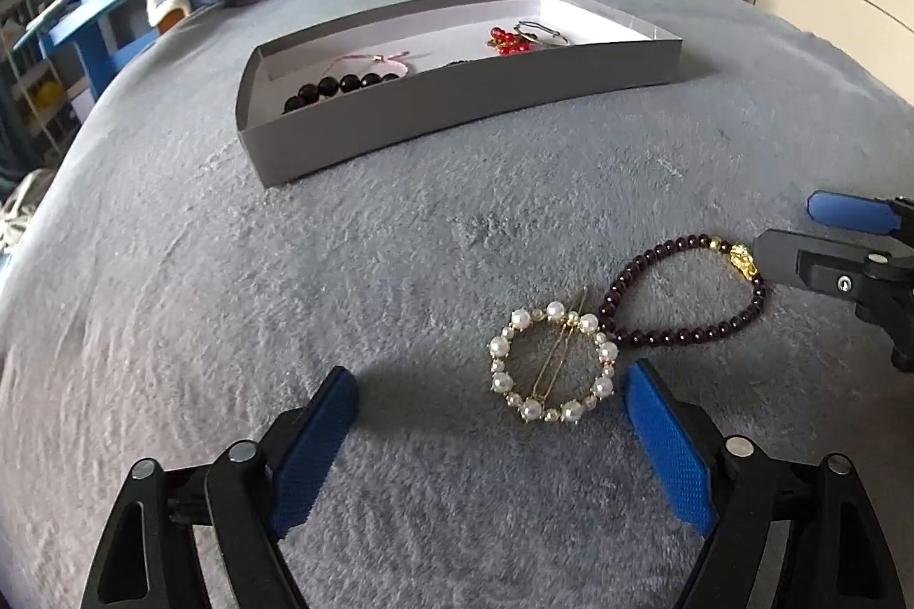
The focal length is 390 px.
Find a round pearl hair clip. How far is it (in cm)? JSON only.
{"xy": [532, 407], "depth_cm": 10.5}
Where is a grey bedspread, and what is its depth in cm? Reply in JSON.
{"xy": [172, 303], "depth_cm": 13.0}
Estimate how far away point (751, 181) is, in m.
0.179
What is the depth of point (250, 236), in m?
0.155
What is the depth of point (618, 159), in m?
0.184
